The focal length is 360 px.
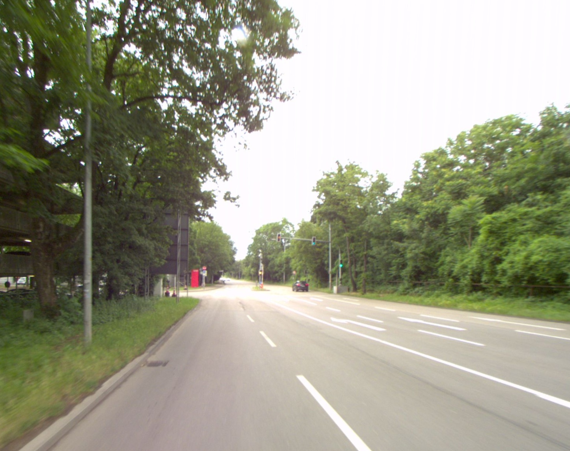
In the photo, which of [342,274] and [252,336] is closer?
[252,336]

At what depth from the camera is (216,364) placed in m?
7.11

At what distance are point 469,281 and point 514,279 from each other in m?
3.81

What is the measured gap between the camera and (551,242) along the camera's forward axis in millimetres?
18760

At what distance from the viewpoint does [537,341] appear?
1015 cm

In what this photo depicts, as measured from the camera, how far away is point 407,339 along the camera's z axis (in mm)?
9841

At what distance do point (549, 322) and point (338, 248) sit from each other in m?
41.1

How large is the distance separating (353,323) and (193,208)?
347 inches

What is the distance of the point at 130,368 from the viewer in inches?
247

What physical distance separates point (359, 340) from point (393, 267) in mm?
25918

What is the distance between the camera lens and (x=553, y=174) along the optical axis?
2507cm

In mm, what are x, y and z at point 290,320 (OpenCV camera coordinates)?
(191, 3861, 14391)

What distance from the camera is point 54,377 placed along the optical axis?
4730 mm

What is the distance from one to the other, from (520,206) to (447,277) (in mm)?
6616

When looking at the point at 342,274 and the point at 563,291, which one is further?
the point at 342,274

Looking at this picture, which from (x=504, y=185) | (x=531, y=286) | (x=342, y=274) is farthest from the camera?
(x=342, y=274)

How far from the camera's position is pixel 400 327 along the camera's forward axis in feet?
40.6

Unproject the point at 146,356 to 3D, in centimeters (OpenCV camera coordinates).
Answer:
(-313, 291, 741)

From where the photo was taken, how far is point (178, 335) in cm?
1116

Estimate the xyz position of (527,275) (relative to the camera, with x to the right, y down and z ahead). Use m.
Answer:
(11.93, 2.68, 20.01)

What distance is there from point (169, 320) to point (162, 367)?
5729 millimetres

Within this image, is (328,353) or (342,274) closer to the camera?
(328,353)

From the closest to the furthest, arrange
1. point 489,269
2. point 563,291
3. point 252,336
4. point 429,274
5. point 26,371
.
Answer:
point 26,371 < point 252,336 < point 563,291 < point 489,269 < point 429,274
